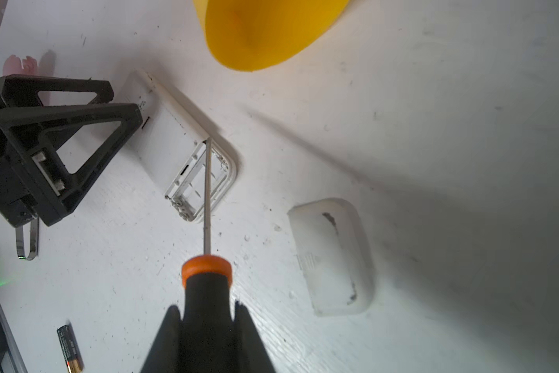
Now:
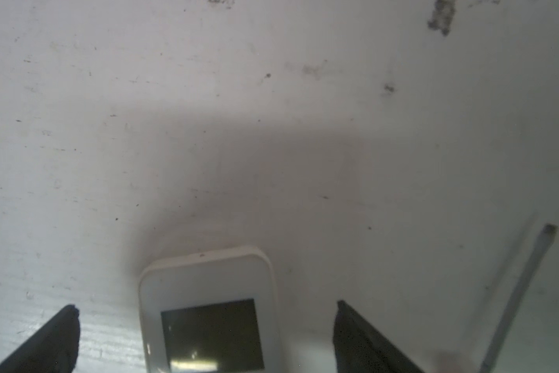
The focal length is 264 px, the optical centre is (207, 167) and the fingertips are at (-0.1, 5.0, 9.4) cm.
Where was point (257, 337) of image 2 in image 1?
out of view
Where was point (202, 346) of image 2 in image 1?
out of view
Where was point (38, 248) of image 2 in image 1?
[476, 240]
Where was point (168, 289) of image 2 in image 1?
out of view
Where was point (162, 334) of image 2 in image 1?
out of view
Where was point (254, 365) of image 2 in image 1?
out of view
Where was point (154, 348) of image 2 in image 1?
out of view
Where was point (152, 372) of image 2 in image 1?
out of view
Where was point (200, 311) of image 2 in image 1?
out of view
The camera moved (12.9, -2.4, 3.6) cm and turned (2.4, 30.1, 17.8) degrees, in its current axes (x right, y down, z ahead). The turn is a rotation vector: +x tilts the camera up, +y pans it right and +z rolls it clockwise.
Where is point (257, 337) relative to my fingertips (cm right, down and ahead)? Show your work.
In image 1: out of view, so can't triangulate
Depth ≈ 10.0 cm
Right of the camera ≈ 1.9 cm
Down from the camera ≈ 6.0 cm
Offset = (right, down, depth) − fingertips = (1.9, 6.0, 10.0) − (-0.1, 5.0, 9.4) = (2.0, 1.0, 0.6) cm
Would the fingertips close on that exact spot? maybe
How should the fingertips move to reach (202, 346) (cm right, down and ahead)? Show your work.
In image 1: out of view, so can't triangulate
Depth ≈ 10.2 cm
Right of the camera ≈ -0.2 cm
Down from the camera ≈ 6.5 cm
Offset = (right, down, depth) − fingertips = (-0.2, 6.5, 10.2) − (-0.1, 5.0, 9.4) = (-0.1, 1.5, 0.8) cm
Would the fingertips close on that exact spot? maybe
